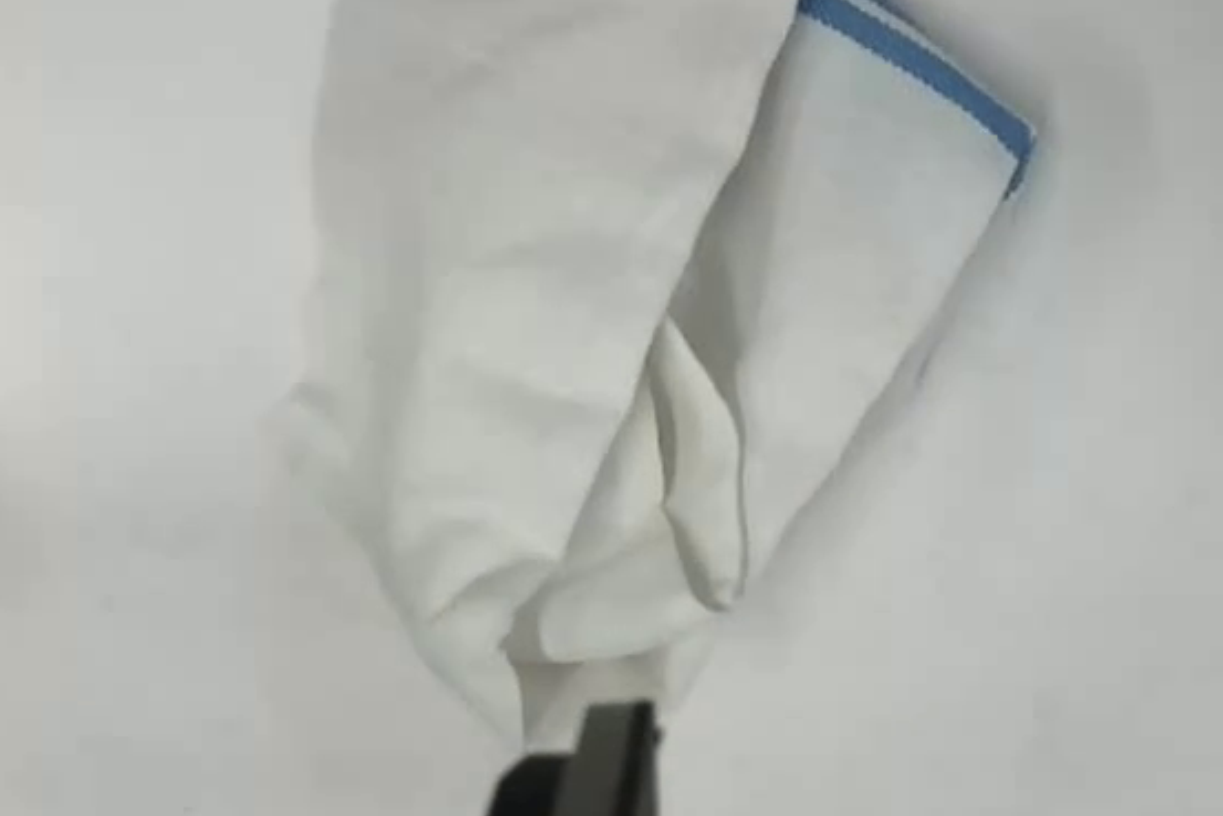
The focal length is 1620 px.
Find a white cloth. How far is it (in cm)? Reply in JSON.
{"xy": [662, 164], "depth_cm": 45.0}
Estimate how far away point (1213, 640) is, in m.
0.464
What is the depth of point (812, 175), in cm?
44.5
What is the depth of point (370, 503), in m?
0.490
